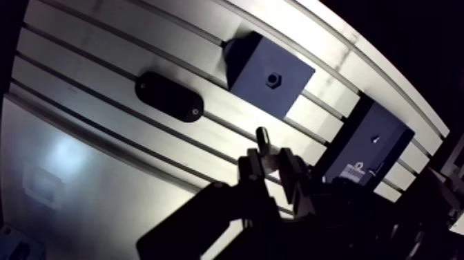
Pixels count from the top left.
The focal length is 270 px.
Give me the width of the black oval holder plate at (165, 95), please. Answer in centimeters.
4.3 cm.

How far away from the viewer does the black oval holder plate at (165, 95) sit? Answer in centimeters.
35.4 cm.

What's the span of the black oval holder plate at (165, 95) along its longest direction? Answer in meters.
0.104 m.

